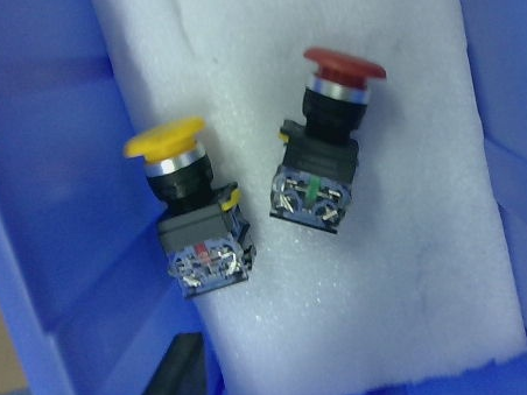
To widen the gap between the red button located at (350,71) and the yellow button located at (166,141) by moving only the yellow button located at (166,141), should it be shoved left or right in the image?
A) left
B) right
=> A
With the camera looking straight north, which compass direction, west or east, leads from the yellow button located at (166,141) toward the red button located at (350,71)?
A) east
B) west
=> A
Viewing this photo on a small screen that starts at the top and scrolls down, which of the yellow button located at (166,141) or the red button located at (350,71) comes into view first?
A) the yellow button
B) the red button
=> B
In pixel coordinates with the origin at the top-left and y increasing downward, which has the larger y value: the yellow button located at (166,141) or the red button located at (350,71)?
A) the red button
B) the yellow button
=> B
